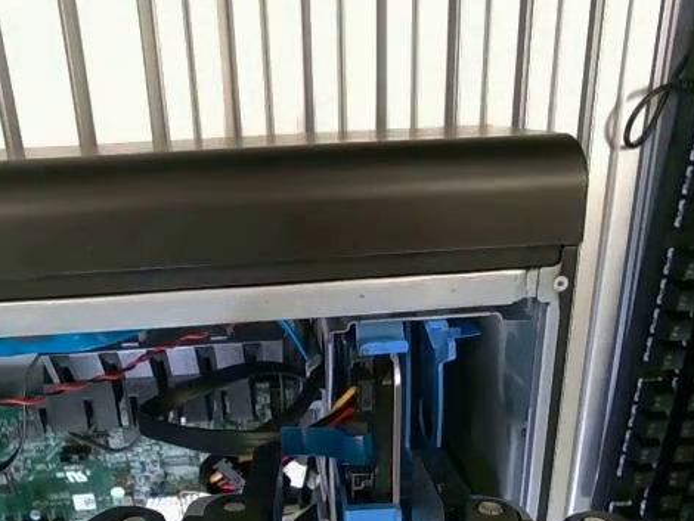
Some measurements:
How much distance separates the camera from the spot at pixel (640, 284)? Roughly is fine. Maybe 0.38 m.
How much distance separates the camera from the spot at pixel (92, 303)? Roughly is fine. Maybe 0.16 m.
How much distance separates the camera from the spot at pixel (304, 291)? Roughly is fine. Maybe 0.17 m.
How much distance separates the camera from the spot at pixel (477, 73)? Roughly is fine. Maybe 0.34 m.
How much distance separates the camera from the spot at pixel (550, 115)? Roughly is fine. Maybe 0.35 m.
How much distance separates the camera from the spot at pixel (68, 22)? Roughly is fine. Maybe 0.30 m.
